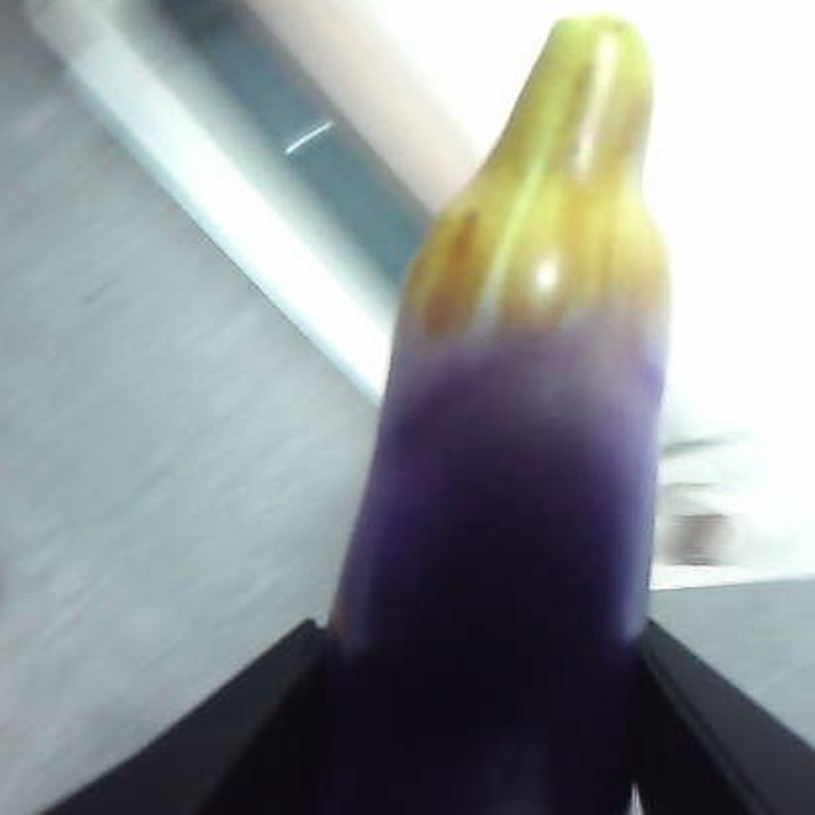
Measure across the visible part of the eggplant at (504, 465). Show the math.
Real size ≈ 3.3 cm
Opposite edges: (372, 457), (656, 475)
Apparent size = √((656 − 372)² + (475 − 457)²) = 285 px
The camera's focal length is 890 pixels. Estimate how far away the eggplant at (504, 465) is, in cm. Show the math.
Distance from the camera = focal length × real size / apparent size = 890 × 3.3 / 285 = 10.3 cm
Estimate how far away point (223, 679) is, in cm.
38.0
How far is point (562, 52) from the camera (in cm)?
10.9
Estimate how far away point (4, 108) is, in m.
0.38
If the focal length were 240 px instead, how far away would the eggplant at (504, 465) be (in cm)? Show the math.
Distance from the camera = focal length × real size / apparent size = 240 × 3.3 / 285 = 2.8 cm
